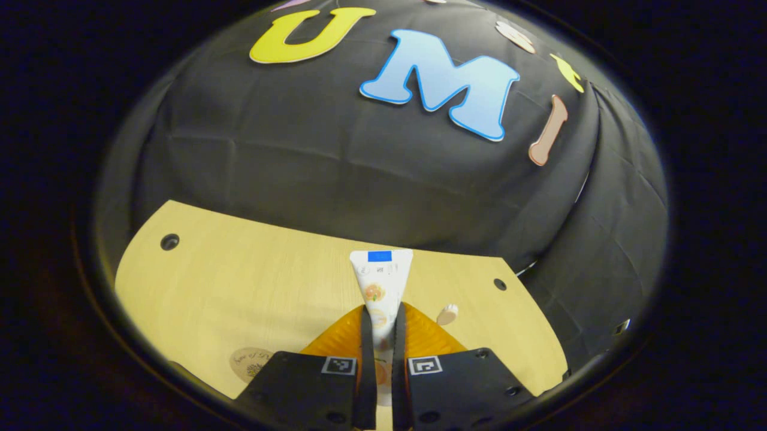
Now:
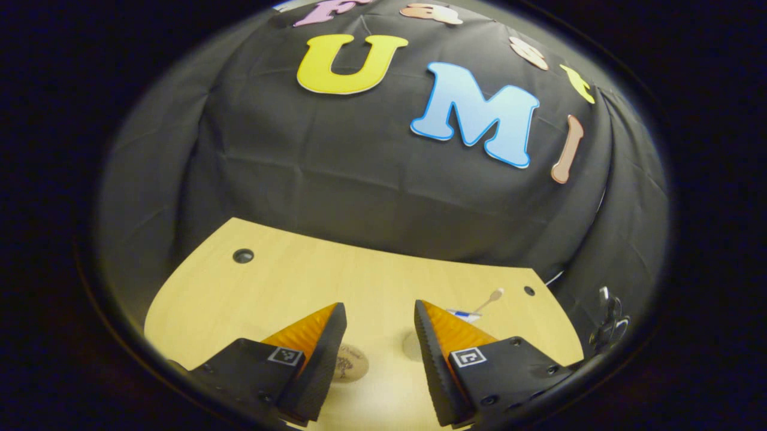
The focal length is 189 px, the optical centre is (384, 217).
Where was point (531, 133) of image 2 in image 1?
[507, 106]
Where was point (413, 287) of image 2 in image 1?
[354, 276]
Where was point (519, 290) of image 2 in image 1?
[488, 283]
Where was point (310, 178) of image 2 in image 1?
[245, 151]
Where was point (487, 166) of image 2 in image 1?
[452, 135]
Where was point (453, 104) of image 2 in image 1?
[414, 67]
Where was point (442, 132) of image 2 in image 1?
[398, 95]
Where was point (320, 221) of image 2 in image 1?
[255, 200]
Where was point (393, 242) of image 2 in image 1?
[337, 223]
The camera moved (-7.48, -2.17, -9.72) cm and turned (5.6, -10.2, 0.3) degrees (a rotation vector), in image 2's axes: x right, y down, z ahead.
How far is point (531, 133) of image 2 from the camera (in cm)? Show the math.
Match in image 1: (507, 106)
Lens distortion: too large to triangulate
Depth ≈ 48.1 cm
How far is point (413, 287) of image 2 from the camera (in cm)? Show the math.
Match in image 1: (354, 276)
Lens distortion: too large to triangulate
Depth ≈ 46.3 cm
